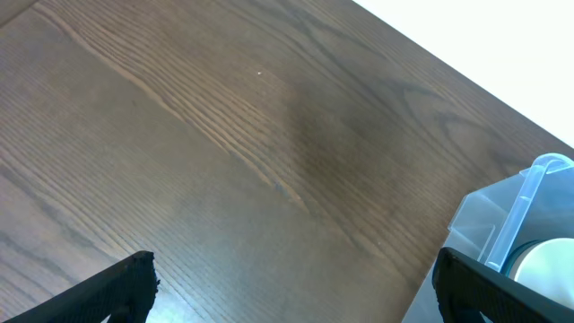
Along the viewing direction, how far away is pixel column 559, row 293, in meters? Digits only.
0.312

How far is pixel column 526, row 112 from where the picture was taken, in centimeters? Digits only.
48.3

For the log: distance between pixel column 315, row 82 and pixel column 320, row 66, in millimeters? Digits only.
31

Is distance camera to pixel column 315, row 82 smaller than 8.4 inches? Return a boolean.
False

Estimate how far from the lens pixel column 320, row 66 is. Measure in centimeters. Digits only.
46.2

